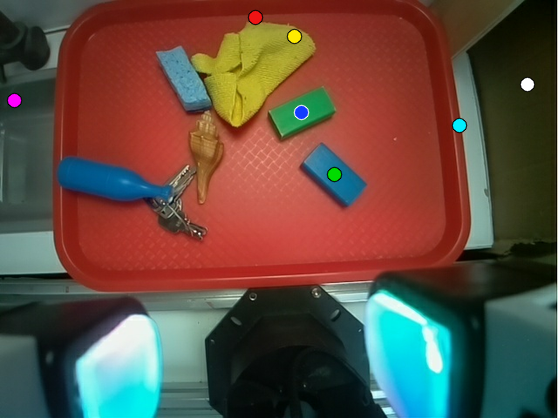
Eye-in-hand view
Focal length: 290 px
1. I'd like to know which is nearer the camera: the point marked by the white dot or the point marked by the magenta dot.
Looks like the point marked by the white dot.
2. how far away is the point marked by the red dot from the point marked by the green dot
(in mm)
About 189 mm, straight-line.
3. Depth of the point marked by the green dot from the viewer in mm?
It's roughly 279 mm from the lens.
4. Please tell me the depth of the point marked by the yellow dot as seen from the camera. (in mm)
Estimated at 276 mm.
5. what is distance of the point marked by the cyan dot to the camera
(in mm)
Depth: 285 mm.
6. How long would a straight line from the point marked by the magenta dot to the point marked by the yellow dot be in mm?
It's about 310 mm.
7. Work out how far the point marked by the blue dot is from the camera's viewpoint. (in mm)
It's roughly 274 mm from the lens.
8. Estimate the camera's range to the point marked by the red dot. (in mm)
Somewhere near 297 mm.
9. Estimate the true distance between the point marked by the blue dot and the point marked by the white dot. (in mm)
Close to 215 mm.
